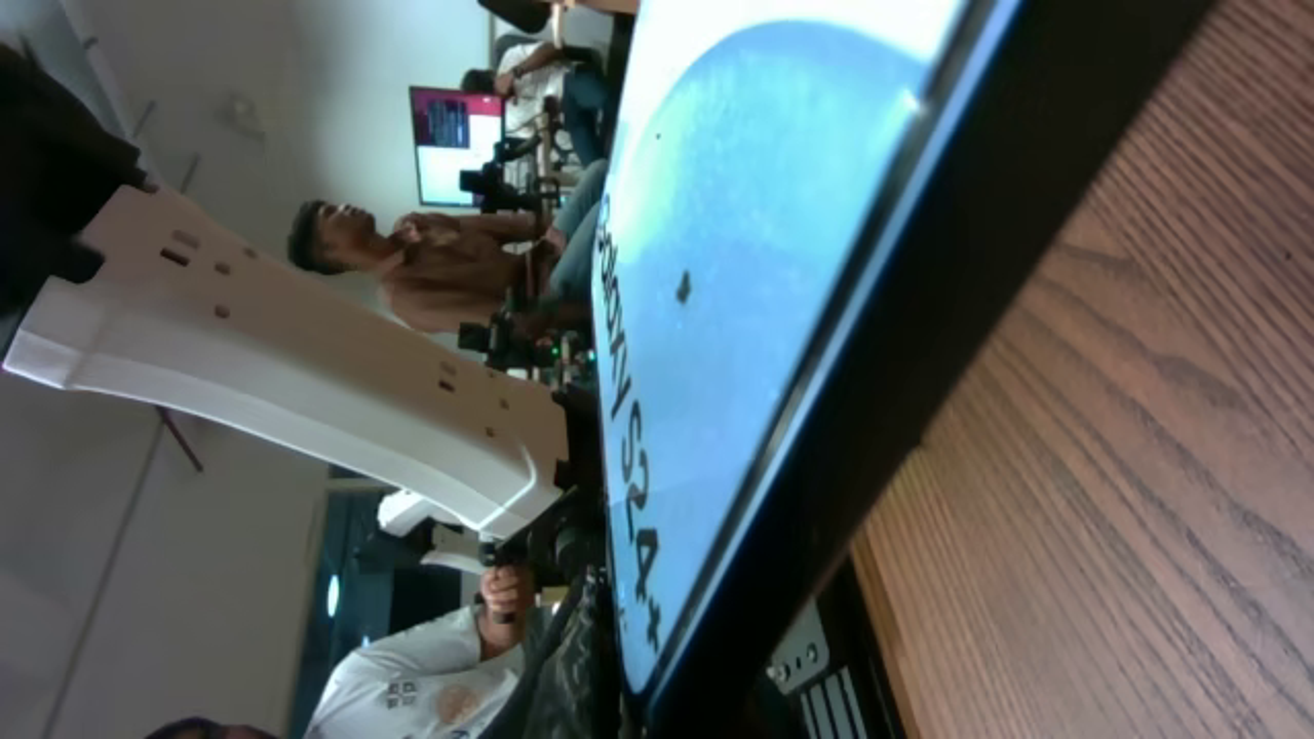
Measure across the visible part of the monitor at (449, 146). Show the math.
Actual span ≈ 29.5 cm
Endpoints: (415, 146), (493, 146)
Apparent span = 493 - 415 = 78 px
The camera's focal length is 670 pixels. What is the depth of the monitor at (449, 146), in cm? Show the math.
Depth = focal length · actual span / apparent span = 670 · 29.5 / 78 = 253.4 cm
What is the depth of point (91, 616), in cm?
301.4
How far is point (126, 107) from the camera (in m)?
3.261
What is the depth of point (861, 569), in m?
0.328
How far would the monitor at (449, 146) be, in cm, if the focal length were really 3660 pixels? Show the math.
Depth = focal length · actual span / apparent span = 3660 · 29.5 / 78 = 1384.2 cm
